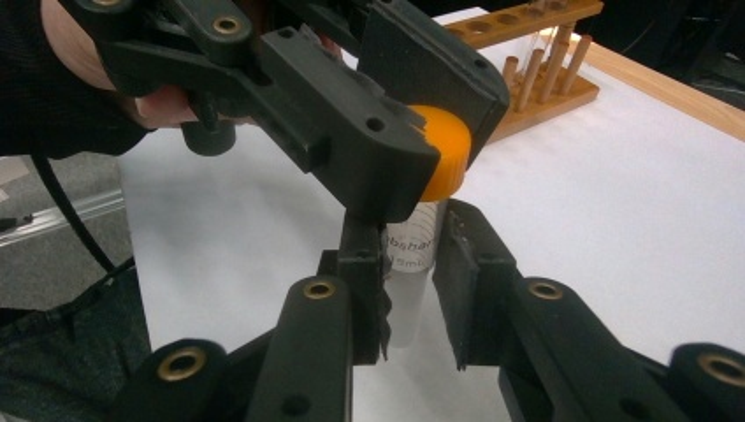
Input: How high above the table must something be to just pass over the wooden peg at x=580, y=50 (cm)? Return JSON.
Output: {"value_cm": 7.0}
